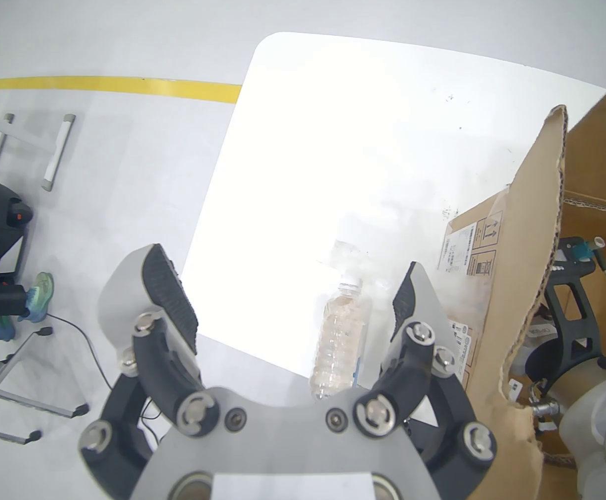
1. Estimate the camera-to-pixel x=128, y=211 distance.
45.1 inches.
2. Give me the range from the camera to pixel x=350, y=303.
13.8 inches.
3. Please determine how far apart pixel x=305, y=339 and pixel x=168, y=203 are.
41.7 inches.
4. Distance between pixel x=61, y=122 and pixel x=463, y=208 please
82.3 inches.
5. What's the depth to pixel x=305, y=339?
15.0 inches.
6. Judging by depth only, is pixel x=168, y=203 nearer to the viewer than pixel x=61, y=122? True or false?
True.
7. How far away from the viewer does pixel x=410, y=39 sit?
40.8 inches.
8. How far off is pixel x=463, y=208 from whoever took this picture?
14.5 inches.
